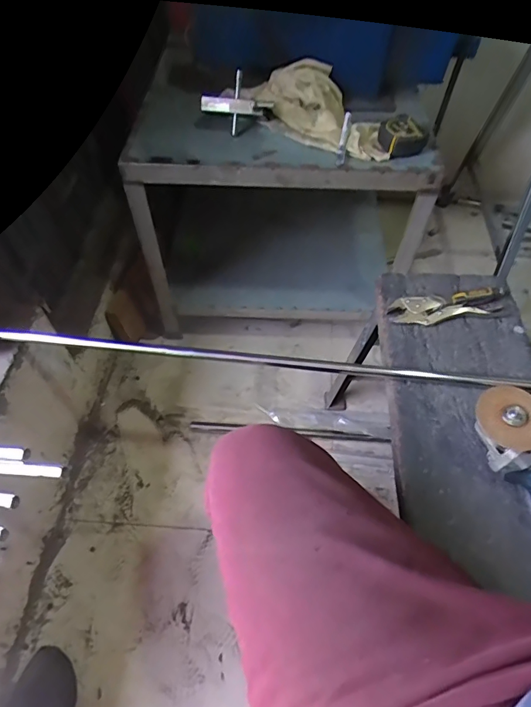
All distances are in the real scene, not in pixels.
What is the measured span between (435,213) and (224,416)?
1.099 meters

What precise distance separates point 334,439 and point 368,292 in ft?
1.231

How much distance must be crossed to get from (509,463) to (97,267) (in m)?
1.033

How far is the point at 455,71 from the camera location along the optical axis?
96.4 cm

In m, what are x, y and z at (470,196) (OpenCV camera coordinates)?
(0.645, -0.492, 1.403)

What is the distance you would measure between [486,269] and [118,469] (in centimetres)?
121.4

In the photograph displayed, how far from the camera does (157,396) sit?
1146mm

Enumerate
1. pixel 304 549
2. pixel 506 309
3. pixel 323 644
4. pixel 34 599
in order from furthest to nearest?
pixel 34 599 > pixel 506 309 > pixel 304 549 > pixel 323 644

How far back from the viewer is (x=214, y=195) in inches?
46.34

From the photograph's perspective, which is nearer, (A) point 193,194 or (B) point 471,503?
(B) point 471,503

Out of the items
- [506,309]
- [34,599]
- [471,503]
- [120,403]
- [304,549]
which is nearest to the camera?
[304,549]

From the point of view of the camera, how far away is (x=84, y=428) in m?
1.112

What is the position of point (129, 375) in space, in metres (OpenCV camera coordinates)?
(-0.352, 0.057, 1.158)

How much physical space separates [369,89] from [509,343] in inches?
24.87

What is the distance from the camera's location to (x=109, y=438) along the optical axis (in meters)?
1.092

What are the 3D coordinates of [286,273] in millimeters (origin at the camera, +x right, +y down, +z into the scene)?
(58, -220, 1217)

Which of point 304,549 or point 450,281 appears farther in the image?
point 450,281

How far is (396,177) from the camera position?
798 mm

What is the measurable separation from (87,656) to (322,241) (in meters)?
1.007

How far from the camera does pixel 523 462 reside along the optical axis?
0.570 metres

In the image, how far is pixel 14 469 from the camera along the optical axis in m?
0.604

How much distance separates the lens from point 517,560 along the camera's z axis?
22.43 inches

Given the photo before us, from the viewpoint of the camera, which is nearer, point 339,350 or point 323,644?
point 323,644
